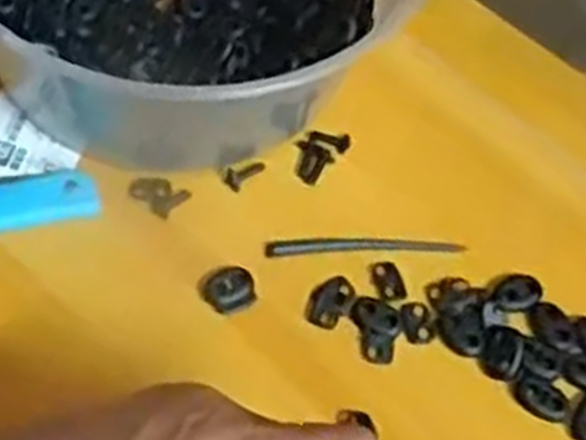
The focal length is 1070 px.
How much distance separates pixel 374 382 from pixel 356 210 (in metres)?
0.081

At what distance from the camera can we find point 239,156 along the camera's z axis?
1.612 ft

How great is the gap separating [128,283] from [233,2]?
155mm

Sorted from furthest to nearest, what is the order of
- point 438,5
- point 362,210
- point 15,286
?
1. point 438,5
2. point 362,210
3. point 15,286

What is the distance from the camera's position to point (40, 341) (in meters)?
0.442

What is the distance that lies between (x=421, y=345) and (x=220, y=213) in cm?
10.2

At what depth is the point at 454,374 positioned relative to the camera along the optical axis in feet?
1.521

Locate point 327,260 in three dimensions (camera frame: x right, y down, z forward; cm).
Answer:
(1.4, 1.7, 47.8)

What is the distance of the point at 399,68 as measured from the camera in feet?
1.750

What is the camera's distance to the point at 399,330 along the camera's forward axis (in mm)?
467

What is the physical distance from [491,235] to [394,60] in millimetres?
97

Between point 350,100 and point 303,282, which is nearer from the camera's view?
point 303,282

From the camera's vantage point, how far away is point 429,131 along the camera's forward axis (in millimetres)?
528

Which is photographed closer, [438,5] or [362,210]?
[362,210]

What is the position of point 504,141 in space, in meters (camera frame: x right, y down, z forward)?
(0.103, -0.039, 0.540)

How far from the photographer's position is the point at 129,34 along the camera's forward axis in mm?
503

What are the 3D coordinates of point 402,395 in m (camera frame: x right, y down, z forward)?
(0.043, 0.070, 0.456)

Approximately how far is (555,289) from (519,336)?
0.049 m

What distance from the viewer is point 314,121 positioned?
508 mm

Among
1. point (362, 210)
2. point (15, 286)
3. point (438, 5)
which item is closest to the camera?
point (15, 286)

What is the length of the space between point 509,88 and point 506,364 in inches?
6.10

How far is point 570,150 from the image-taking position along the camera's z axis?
0.554m

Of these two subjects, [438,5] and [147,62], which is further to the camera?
[438,5]
